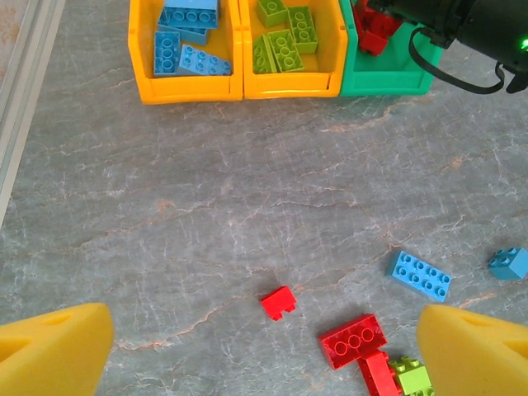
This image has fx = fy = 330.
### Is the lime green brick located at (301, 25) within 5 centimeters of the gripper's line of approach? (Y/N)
N.

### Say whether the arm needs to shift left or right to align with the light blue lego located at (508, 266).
Right.

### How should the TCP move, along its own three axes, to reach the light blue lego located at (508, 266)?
Right: 27.6 centimeters, down: 15.4 centimeters and forward: 22.8 centimeters.

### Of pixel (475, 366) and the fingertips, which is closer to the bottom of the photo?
Pixel (475, 366).

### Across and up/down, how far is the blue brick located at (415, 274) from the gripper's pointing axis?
Right: 17.0 centimeters and down: 16.2 centimeters.

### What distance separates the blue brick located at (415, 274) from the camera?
36.2 centimeters.

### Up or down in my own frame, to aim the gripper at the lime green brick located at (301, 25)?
Up.

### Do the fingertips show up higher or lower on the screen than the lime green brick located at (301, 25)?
Lower.

